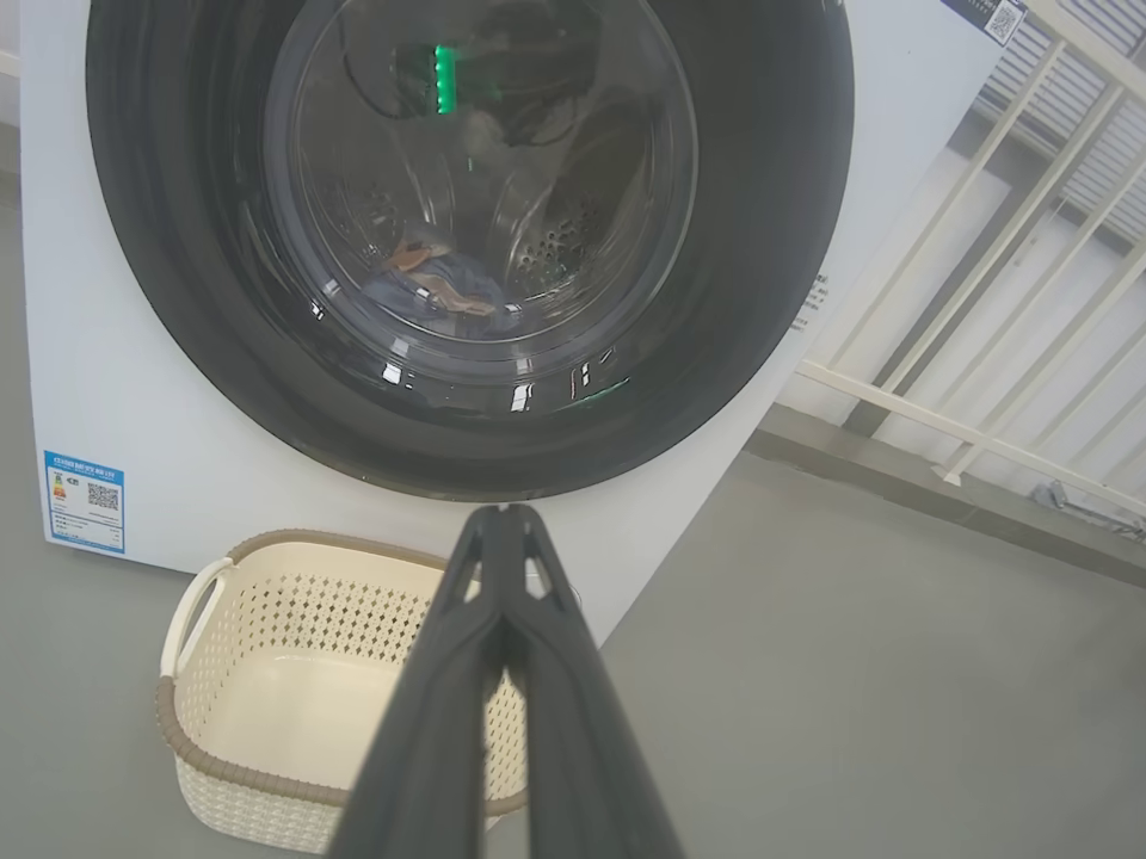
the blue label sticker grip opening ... 7 centimetres
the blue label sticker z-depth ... 50 centimetres
